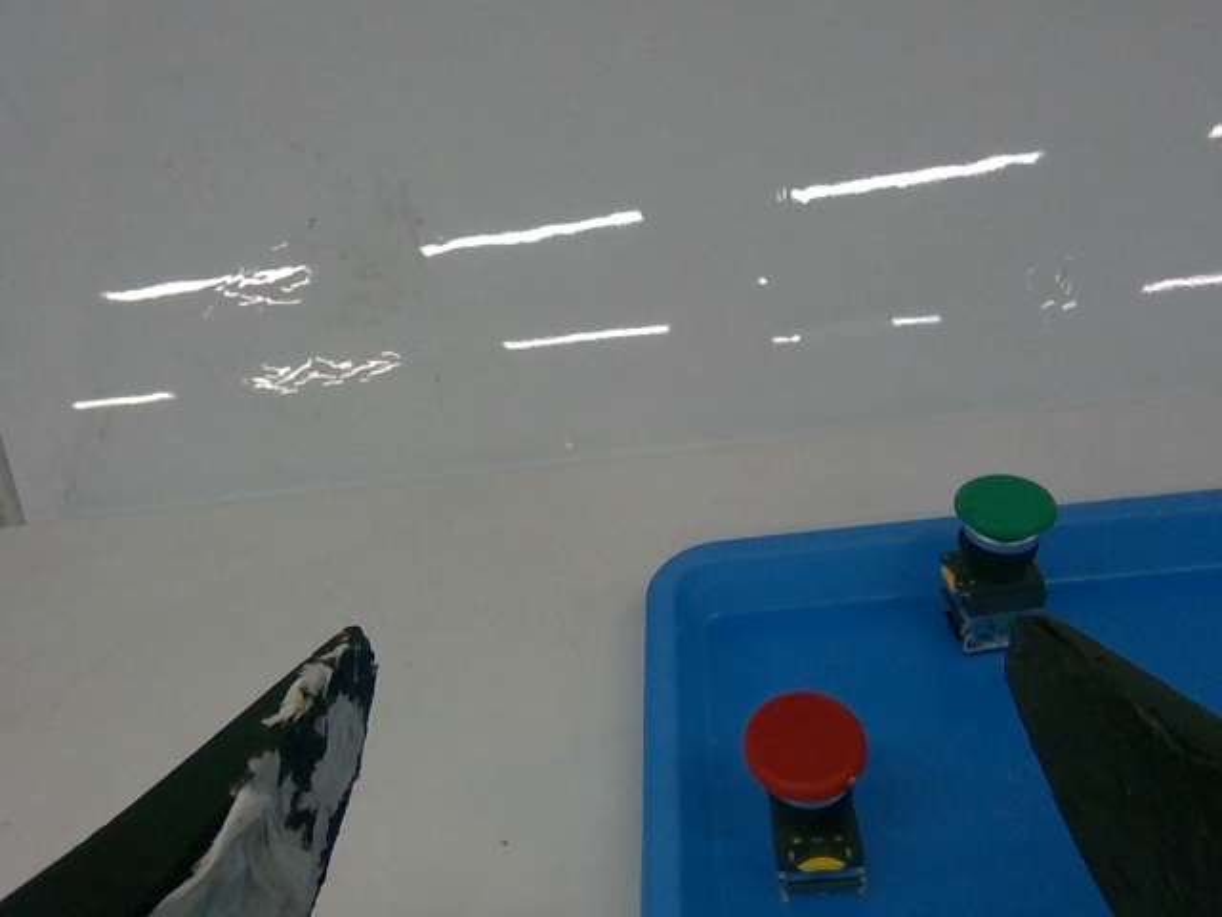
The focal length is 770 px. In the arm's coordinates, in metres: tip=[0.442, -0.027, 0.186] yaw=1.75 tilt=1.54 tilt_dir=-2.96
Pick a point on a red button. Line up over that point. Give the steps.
Red button: pixel (802, 746)
Going straight down, the gripper lands: below the image
Error right in the image ≈ 0.026 m
Error up in the image ≈ 0.082 m
Image right, in the arm's axes = (cos(yaw), sin(yaw)) = (cos(1.75), sin(1.75)) = (-0.178, 0.984)
Image up, in the arm's axes = (-sin(yaw), cos(yaw)) = (-0.984, -0.178)
Move = error right * image right + error up * image up = 0.026 * (-0.178, 0.984) + 0.082 * (-0.984, -0.178) = (-0.085, 0.011) m
Goal = tip + move = (0.442, -0.027) + (-0.085, 0.011) = (0.357, -0.016) m
Distance to move = sqrt((-0.085)^2 + 0.011^2) = 0.086 m
Lined up before the move (within 0.02 m)? 0.086 >= 0.02, so no
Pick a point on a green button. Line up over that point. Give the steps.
Green button: pixel (1003, 505)
Going straight down, the gripper lands: below the image
Error right in the image ≈ 0.127 m
Error up in the image ≈ 0.180 m
Image right, in the arm's axes = (cos(yaw), sin(yaw)) = (cos(1.75), sin(1.75)) = (-0.178, 0.984)
Image up, in the arm's axes = (-sin(yaw), cos(yaw)) = (-0.984, -0.178)
Move = error right * image right + error up * image up = 0.127 * (-0.178, 0.984) + 0.180 * (-0.984, -0.178) = (-0.200, 0.093) m
Goal = tip + move = (0.442, -0.027) + (-0.200, 0.093) = (0.242, 0.066) m
Distance to move = sqrt((-0.200)^2 + 0.093^2) = 0.221 m
Lined up before the move (within 0.02 m)? 0.221 >= 0.02, so no
